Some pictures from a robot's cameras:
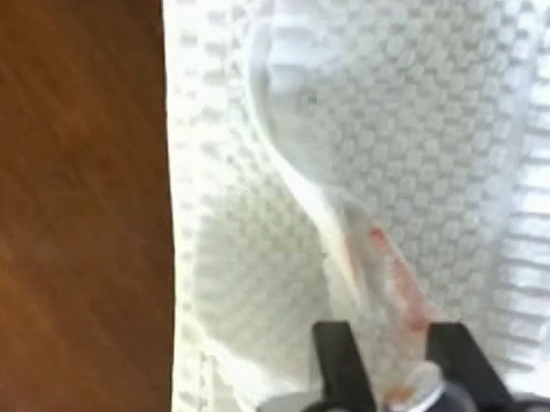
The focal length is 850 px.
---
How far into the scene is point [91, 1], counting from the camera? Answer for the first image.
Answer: About 21.5 centimeters.
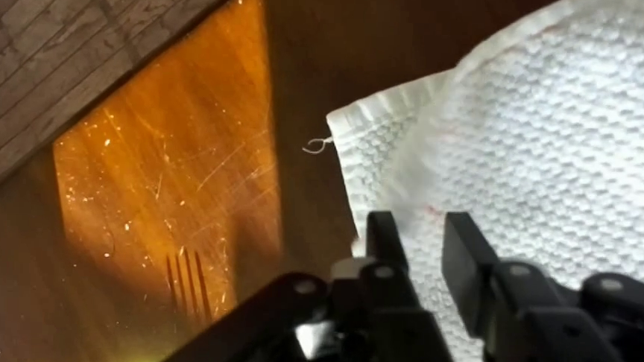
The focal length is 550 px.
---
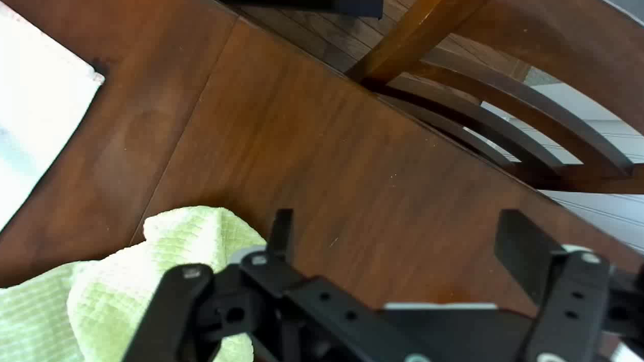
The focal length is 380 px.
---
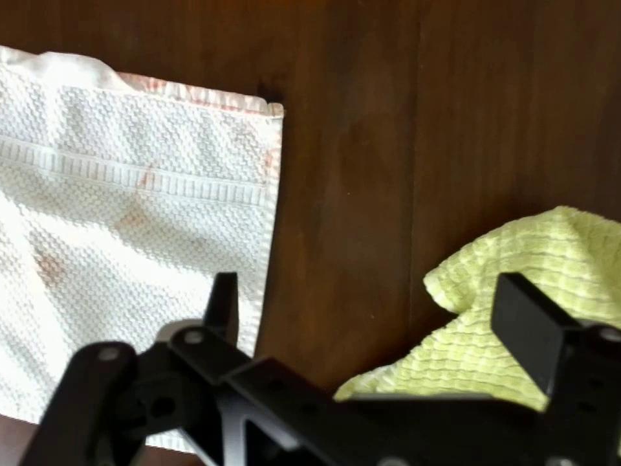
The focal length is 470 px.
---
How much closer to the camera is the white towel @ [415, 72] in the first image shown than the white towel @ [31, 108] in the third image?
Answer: 19.7 centimeters.
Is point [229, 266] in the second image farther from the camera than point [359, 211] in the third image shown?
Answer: No.
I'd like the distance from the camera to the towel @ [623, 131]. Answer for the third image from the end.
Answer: About 16.7 centimeters.
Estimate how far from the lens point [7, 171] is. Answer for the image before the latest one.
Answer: About 38.8 centimeters.
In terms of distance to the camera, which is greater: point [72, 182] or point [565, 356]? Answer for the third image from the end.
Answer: Point [72, 182].
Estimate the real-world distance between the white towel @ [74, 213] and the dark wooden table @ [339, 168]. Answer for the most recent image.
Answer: About 18.9 centimeters.
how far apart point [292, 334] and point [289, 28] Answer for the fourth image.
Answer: About 21.2 centimeters.
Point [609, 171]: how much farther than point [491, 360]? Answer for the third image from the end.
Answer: About 4.3 centimeters.
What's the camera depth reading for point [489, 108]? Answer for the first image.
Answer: About 18.1 centimeters.
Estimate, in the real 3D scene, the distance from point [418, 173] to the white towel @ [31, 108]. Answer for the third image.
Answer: About 43.4 centimeters.
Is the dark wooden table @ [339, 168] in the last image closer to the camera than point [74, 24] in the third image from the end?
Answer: Yes.
